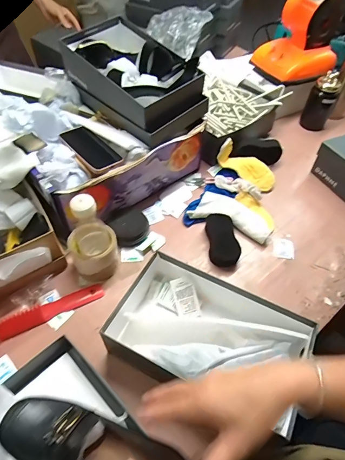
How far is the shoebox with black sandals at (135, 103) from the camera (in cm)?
73.8
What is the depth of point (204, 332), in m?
0.488
